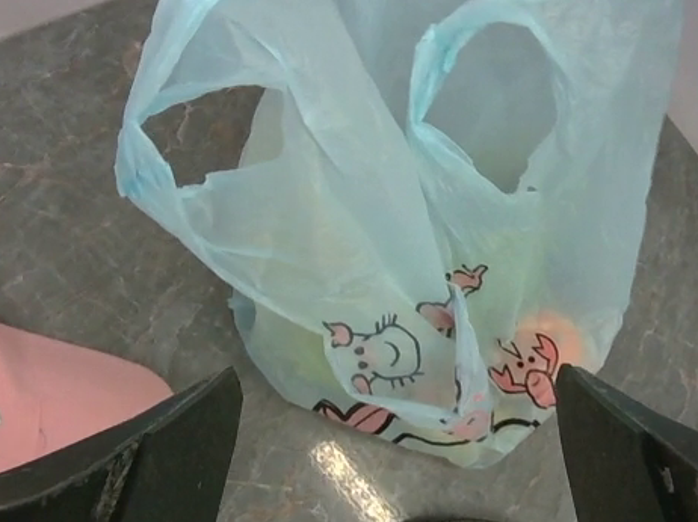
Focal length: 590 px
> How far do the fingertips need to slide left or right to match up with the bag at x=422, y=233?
About 13 mm right.
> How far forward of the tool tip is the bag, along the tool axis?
Close to 169 mm.
